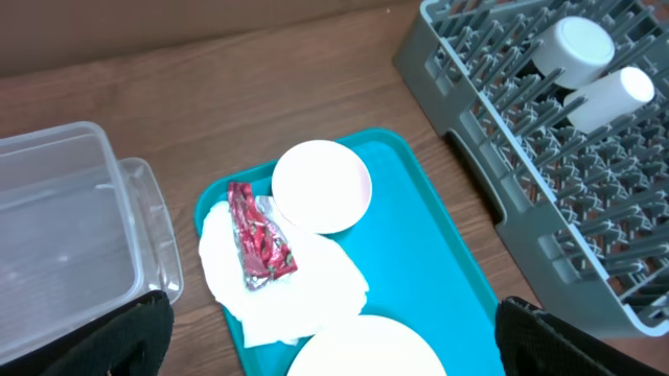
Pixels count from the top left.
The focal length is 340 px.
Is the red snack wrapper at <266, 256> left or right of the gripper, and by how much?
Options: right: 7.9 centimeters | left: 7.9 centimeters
left: 7.9 centimeters
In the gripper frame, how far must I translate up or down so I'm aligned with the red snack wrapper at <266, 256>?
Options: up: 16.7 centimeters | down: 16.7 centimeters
down: 16.7 centimeters
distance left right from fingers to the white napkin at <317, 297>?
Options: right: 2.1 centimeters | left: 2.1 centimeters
left: 2.1 centimeters
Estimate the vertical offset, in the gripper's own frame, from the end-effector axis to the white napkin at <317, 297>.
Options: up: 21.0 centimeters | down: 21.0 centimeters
down: 21.0 centimeters
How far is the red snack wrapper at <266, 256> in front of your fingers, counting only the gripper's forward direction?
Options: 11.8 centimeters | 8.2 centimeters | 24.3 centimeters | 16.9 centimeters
24.3 centimeters
